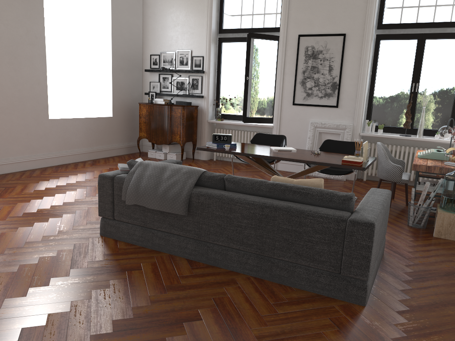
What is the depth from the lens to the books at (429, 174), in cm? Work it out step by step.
Edge pixels: (421, 173), (436, 175)
True size across the line of sight ≈ 24.3 cm
Apparent size = √((436 - 421)² + (175 - 173)²) = 15 px
Focal length ≈ 390 px
Depth = focal length × true size / apparent size = 390 × 24.3 / 15 = 631.8 cm
